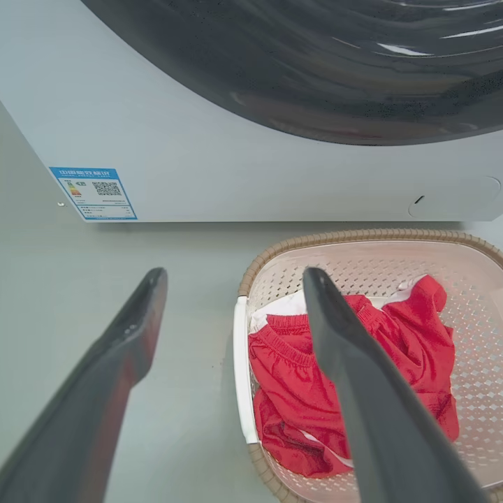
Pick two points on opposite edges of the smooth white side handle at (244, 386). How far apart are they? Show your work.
Physical size: about 11.7 cm
Endpoints: (237, 298), (249, 443)
Size in the image = sqrt((249 - 237)^2 + (443 - 298)^2) = 145 px
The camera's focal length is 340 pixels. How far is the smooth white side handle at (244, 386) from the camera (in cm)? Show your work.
Distance = focal length * physical size / size in the image = 340 * 11.7 / 145 = 27.4 cm
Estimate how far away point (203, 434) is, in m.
0.387
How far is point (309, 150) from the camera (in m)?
0.345
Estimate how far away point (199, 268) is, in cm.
47.9
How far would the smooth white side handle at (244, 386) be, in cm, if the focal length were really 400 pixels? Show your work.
Distance = focal length * physical size / size in the image = 400 * 11.7 / 145 = 32.3 cm
